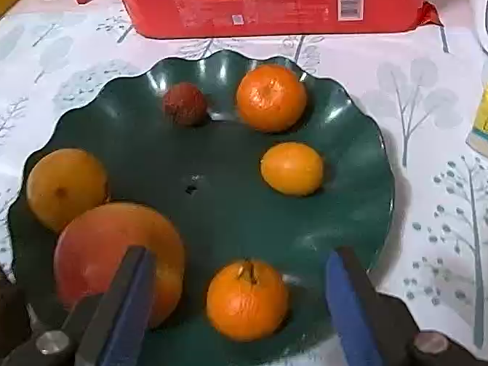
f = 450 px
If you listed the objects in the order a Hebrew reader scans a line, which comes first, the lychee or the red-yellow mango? The lychee
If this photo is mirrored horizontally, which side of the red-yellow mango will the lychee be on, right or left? Left
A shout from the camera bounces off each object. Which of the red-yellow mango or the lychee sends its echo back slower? The lychee
